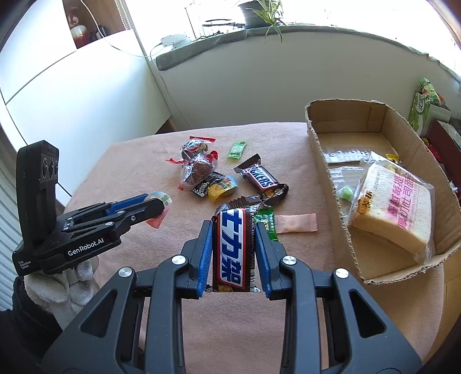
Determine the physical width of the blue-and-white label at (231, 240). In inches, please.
My estimate is 0.6 in.
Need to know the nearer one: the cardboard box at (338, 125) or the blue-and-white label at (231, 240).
The blue-and-white label is nearer the lens.
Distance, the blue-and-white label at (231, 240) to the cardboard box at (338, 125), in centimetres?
~27.4 cm
